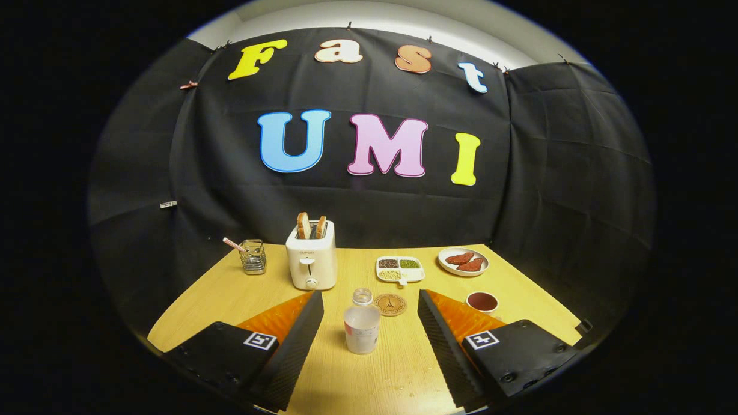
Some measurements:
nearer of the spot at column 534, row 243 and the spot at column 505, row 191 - the spot at column 534, row 243
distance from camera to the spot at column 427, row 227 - 94.8 centimeters
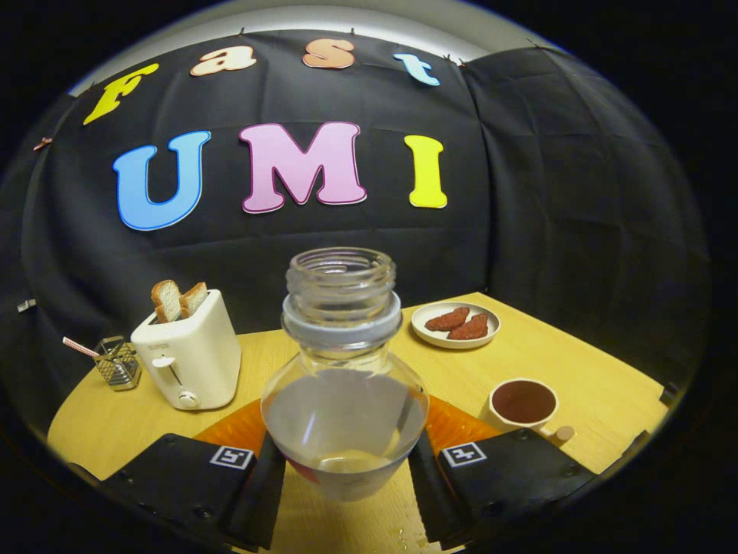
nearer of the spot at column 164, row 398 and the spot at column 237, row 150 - the spot at column 164, row 398
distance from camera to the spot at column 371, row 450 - 7.1 centimeters
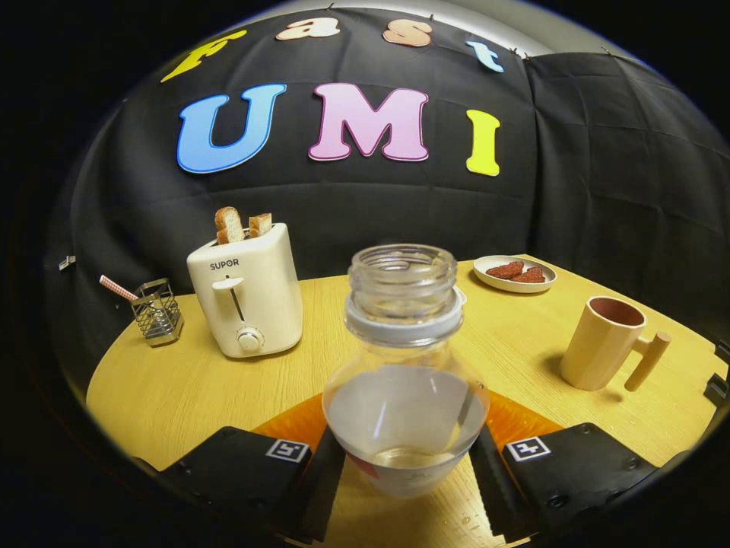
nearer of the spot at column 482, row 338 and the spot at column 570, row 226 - the spot at column 482, row 338
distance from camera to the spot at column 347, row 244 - 70.3 centimeters
